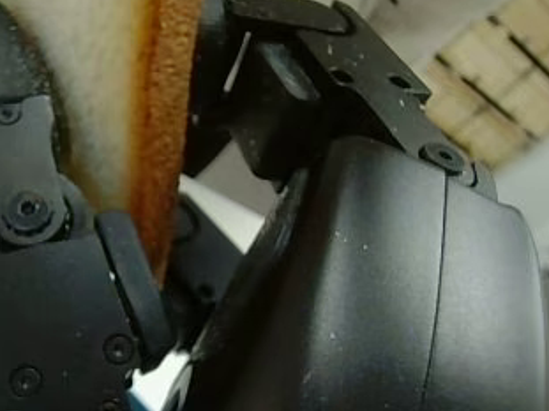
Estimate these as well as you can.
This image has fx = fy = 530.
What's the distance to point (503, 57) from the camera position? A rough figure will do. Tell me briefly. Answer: Roughly 3.7 meters from the viewpoint.
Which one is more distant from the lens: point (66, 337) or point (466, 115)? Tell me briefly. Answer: I think point (466, 115).
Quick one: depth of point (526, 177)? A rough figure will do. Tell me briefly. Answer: Point (526, 177) sits about 3.9 meters away.
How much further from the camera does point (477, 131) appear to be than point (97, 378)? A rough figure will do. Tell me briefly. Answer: Around 3.8 meters deeper.
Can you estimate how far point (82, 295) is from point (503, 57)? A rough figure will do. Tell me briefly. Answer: My estimate is 4.0 meters.
